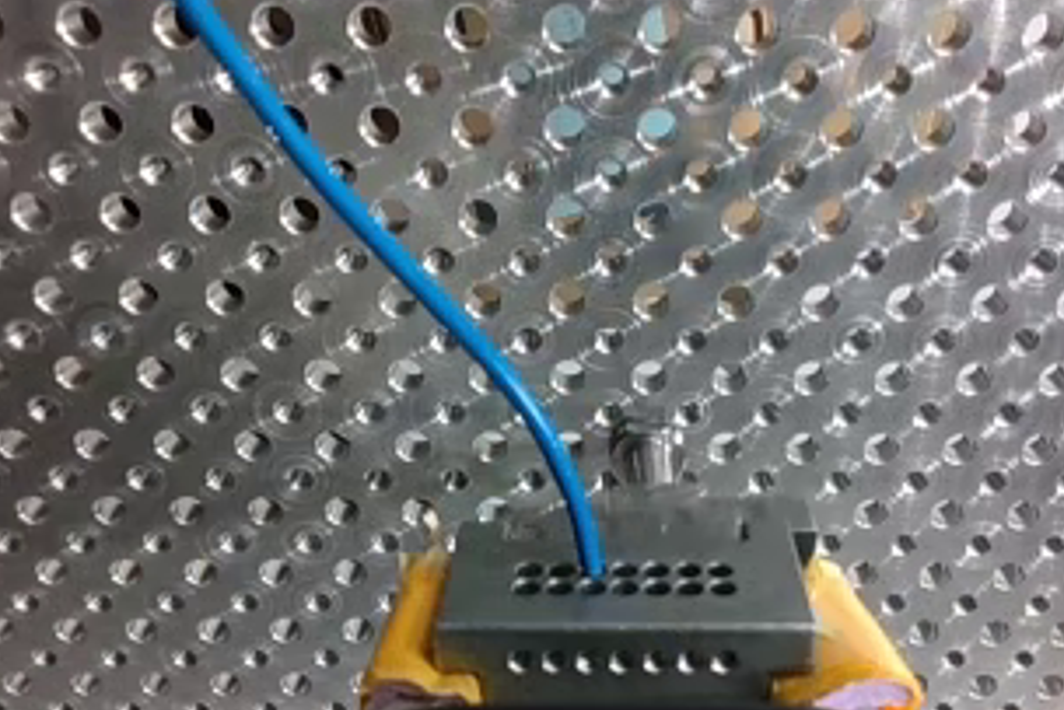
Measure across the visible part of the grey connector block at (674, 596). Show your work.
Physical size ≈ 4.0 cm
Edge pixels: (442, 596), (806, 596)
Size in pixels = 806 - 442 = 364 px
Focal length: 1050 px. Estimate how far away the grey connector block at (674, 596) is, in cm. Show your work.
Depth = focal length · physical size / size in pixels = 1050 · 4.0 / 364 = 11.5 cm
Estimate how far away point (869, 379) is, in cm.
26.1
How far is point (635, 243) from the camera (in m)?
0.243
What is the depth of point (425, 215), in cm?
24.0
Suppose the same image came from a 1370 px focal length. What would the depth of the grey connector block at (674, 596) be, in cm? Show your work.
Depth = focal length · physical size / size in pixels = 1370 · 4.0 / 364 = 15.1 cm
